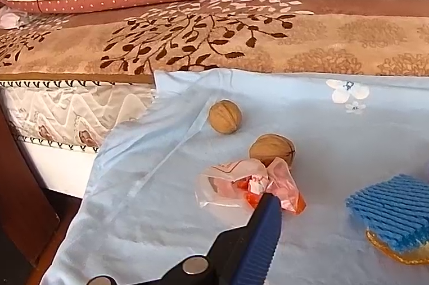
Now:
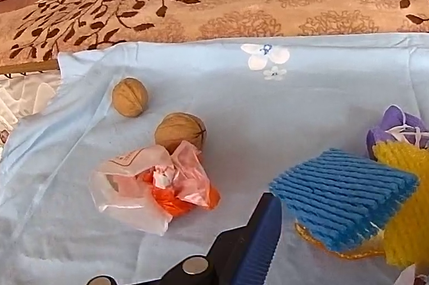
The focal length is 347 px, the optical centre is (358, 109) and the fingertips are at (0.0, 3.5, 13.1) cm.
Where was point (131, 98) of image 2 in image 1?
[227, 118]
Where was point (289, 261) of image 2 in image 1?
[357, 263]
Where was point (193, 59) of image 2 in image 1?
[282, 89]
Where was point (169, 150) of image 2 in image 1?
[264, 164]
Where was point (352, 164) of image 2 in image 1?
[417, 187]
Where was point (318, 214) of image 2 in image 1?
[387, 223]
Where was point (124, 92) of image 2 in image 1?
[222, 112]
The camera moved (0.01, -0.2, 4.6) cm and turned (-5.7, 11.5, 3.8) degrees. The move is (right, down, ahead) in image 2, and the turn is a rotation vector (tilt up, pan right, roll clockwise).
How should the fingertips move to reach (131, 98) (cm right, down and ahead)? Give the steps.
Match in image 1: (227, 118)
Lens distortion: too large to triangulate
Depth ≈ 24.2 cm
Right of the camera ≈ -18.7 cm
Down from the camera ≈ -0.9 cm
From the fingertips = (right, down, depth) − fingertips = (-18.7, -0.9, 24.2) − (0.0, 3.5, 13.1) = (-18.7, -4.4, 11.1) cm
Would the fingertips close on that exact spot? no
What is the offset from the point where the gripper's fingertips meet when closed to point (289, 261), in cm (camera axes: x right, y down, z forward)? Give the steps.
Match in image 1: (357, 263)
Lens distortion: large, but it mostly cancels out here
Corrected for the turn = (357, 263) rotated by (5.7, -11.5, -3.8) degrees = (297, 228)
Shift in y = 228 − 261 = -33 px
Pixels from centre = 228 − 109 = 119 px
Depth = (focal length × move down − pixels from centre × move ahead) / shift = (347 × (-0.2) − 119 × 4.6) / (-33) = (-69.4 − 547.4) / (-33) = -616.8 / (-33) = 18.7 cm
Right of the camera ≈ -4.0 cm
Down from the camera ≈ 8.9 cm
From the fingertips = (right, down, depth) − fingertips = (-4.0, 8.9, 18.7) − (0.0, 3.5, 13.1) = (-4.0, 5.4, 5.6) cm
Would the fingertips close on that exact spot? no
